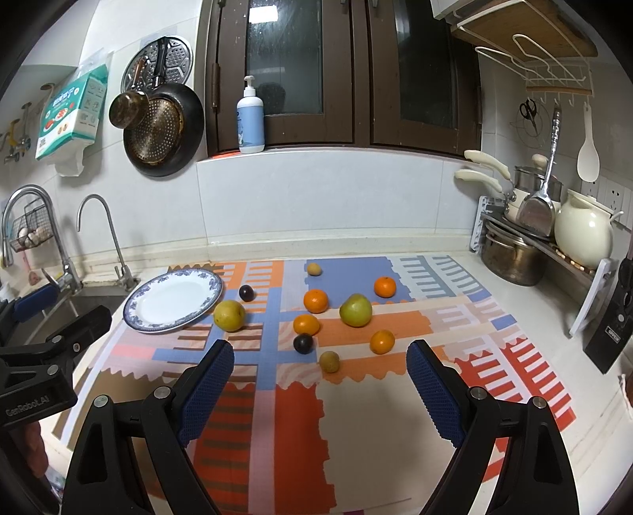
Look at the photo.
depth from camera for pixel (465, 183) 54.1 cm
Distance of the patterned mat located at (285, 416) relative to pixel (465, 183)? 66.0 cm
How much distance separates the camera from the patterned mat located at (285, 416)? 23.3 cm
What distance is the tabletop located at (495, 277) from the camera at? 48.8 cm
distance from camera to pixel (380, 461)? 18.2 cm
